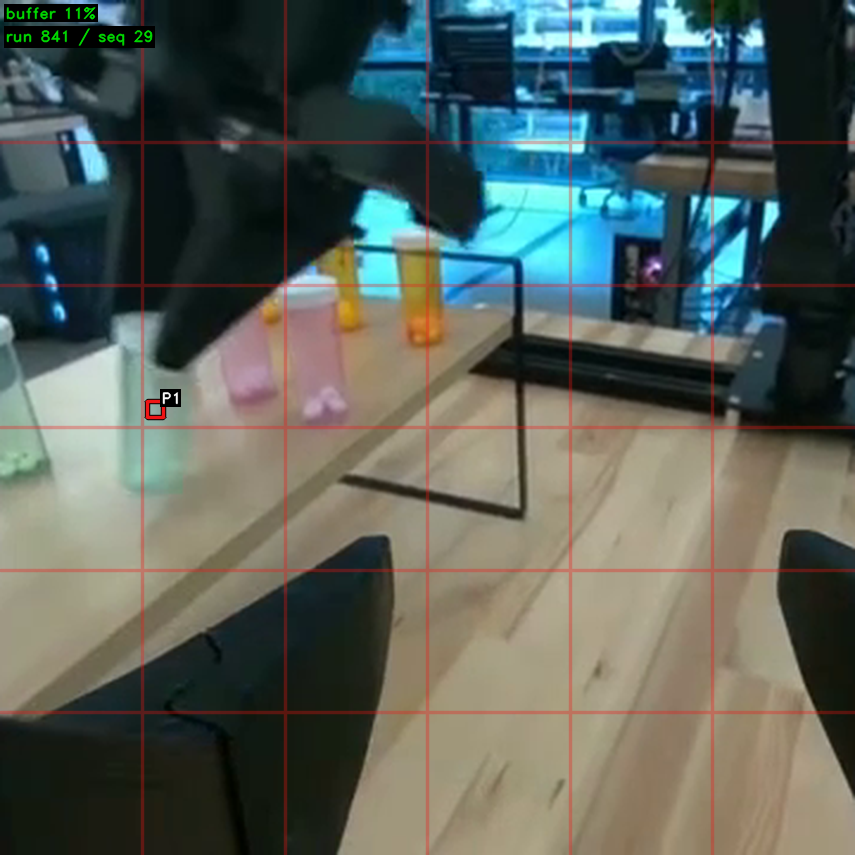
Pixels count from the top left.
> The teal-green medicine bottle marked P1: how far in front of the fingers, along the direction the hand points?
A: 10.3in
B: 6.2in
B
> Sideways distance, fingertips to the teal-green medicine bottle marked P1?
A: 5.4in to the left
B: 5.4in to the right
A
